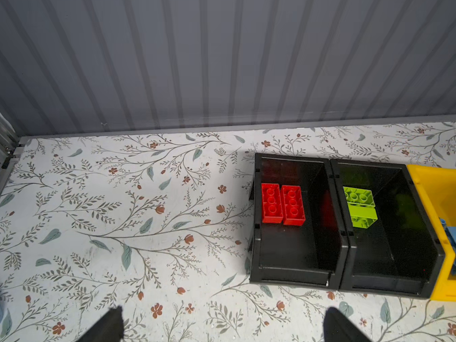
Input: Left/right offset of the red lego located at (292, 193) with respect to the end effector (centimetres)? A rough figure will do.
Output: right 12 cm
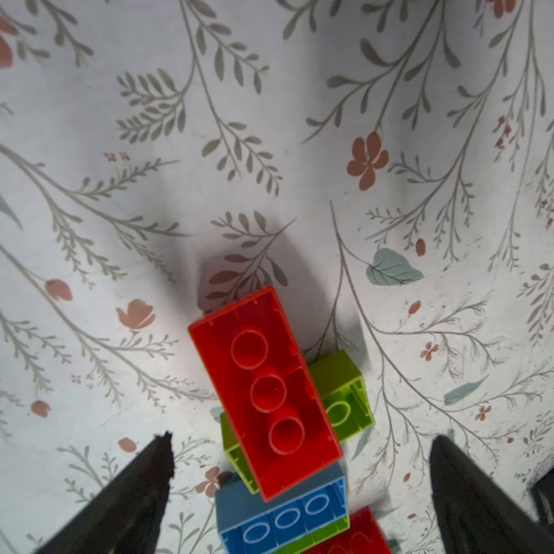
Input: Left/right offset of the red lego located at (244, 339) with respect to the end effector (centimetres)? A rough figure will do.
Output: left 2 cm
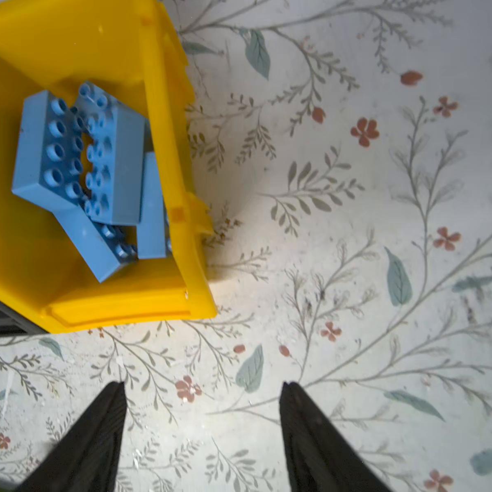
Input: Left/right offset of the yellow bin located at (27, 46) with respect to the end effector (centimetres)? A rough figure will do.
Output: left 11 cm
